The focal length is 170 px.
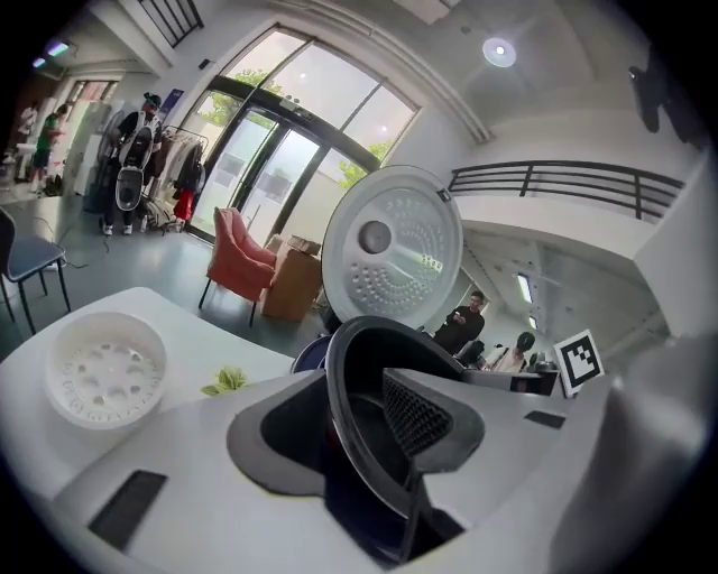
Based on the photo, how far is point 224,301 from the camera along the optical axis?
1.49m

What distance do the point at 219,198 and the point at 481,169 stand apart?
14.790ft

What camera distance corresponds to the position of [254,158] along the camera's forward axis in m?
2.04

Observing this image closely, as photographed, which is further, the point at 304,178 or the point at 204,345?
the point at 304,178

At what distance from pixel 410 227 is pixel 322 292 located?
2.66m

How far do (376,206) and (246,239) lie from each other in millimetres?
1813

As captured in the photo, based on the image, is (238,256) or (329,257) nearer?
(329,257)

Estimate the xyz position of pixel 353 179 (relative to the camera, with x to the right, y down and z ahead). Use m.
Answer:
(0.003, -1.876, 2.673)

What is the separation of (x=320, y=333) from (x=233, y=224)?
1.55m

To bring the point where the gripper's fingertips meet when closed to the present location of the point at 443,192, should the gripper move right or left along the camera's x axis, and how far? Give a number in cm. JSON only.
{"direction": "right", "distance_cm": 13.2}

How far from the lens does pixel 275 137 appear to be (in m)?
2.01

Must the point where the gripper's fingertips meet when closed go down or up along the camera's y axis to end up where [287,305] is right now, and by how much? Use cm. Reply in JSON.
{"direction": "down", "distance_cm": 15.6}

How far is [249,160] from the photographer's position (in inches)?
80.24

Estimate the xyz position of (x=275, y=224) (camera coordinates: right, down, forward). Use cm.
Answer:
(-128.4, -101.9, 254.0)

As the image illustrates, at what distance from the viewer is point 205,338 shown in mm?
303

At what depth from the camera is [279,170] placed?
226.3 cm

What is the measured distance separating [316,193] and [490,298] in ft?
19.39

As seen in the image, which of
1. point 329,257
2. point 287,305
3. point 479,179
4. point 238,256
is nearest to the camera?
point 329,257

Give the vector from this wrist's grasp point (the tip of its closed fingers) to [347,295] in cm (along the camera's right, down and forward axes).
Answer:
(-1.7, -4.1, 12.0)

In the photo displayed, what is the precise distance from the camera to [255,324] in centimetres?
149.4

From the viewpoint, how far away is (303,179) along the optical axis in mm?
2419

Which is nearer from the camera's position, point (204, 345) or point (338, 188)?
point (204, 345)

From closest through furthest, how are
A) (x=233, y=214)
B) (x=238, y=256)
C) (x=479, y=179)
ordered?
(x=238, y=256)
(x=233, y=214)
(x=479, y=179)

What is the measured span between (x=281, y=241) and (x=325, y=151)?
5.553 feet

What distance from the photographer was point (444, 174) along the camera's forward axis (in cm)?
275.9

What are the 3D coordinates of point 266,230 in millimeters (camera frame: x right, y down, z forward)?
(-1446, -936, 2547)

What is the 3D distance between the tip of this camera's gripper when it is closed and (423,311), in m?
0.23
